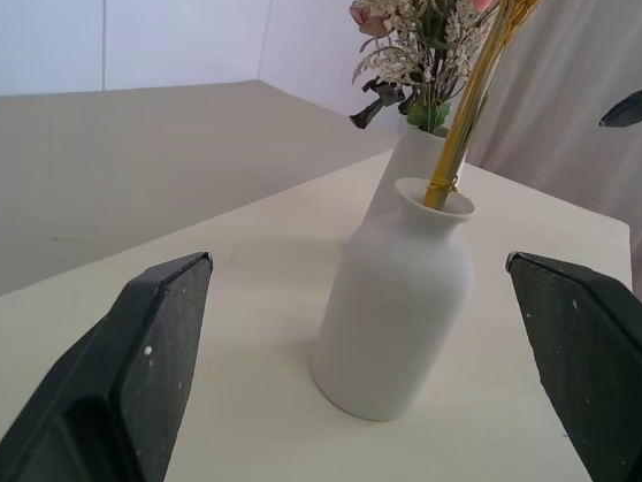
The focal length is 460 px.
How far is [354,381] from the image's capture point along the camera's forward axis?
10.66 inches

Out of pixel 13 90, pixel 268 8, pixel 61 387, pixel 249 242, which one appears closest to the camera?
pixel 61 387

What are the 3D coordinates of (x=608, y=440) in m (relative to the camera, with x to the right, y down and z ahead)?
(0.045, 0.031, 0.070)

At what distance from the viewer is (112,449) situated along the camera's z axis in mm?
62

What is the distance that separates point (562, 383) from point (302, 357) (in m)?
0.249

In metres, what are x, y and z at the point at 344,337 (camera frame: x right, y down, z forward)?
(0.014, 0.056, 0.263)

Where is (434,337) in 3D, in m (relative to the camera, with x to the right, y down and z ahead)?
(0.065, 0.056, 0.261)

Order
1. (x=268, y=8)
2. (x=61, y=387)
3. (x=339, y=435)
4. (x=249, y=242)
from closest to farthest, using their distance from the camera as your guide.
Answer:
(x=61, y=387) < (x=339, y=435) < (x=249, y=242) < (x=268, y=8)

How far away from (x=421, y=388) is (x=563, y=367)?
222 mm

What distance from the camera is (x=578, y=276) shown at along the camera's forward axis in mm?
79

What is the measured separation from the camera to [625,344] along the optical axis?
0.216ft

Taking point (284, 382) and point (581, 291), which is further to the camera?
point (284, 382)

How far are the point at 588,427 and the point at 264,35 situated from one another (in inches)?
41.40

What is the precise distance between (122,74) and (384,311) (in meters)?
0.704

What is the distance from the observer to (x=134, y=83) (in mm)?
781

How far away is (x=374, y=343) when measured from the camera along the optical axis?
0.842 ft

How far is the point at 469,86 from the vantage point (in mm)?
219

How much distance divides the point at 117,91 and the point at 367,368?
0.709 metres

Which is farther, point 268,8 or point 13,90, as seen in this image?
point 268,8

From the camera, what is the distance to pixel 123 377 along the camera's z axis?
0.060 meters

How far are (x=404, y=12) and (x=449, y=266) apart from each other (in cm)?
18.0

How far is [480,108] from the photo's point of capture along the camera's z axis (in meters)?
0.223

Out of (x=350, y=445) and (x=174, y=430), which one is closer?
(x=174, y=430)
